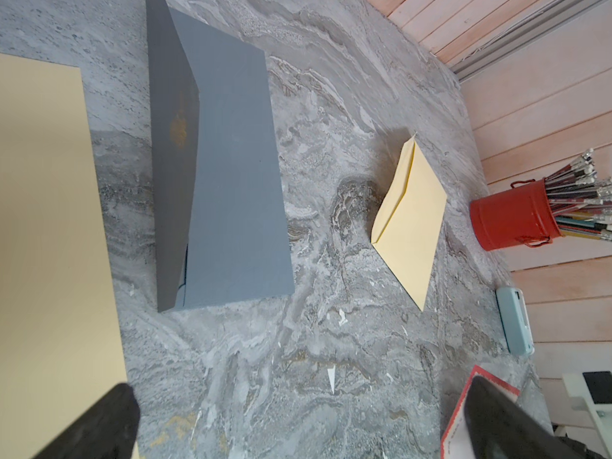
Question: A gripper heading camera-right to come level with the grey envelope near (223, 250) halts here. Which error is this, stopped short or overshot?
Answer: overshot

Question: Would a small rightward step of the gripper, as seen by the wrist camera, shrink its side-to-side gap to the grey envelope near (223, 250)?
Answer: no

